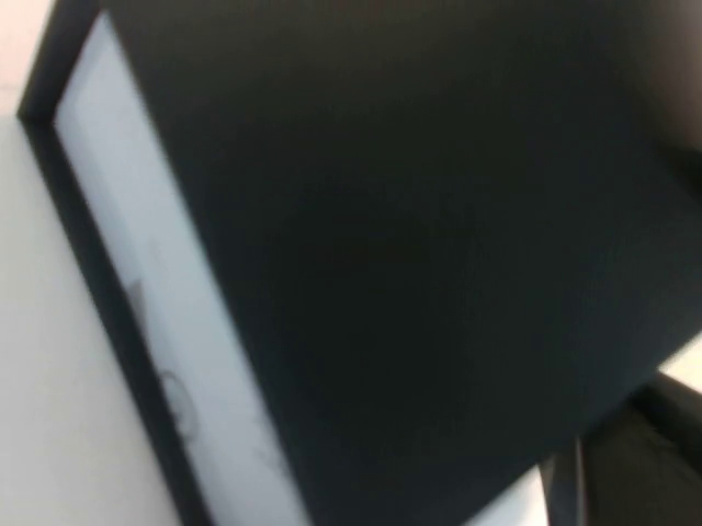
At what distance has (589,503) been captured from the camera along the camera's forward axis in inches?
2.27

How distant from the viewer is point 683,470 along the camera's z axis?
6.9 cm

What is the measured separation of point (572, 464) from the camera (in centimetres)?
7.1

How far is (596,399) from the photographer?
3.13 inches

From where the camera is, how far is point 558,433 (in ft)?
0.25

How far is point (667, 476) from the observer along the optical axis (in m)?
0.07

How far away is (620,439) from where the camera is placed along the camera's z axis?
0.08 metres

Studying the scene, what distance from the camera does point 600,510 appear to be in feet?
0.18

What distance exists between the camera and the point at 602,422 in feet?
0.27
